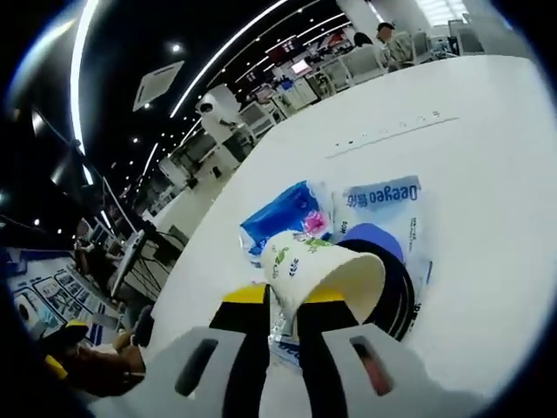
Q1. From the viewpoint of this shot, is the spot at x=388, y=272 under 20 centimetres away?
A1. Yep

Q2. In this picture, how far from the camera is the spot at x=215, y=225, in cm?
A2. 48.1 centimetres

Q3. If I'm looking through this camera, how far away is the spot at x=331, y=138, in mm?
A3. 414 millimetres

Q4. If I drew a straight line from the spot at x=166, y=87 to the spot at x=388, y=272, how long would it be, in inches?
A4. 161.9 inches

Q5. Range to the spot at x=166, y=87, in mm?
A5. 2524 millimetres

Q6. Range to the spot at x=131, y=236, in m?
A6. 0.519 metres

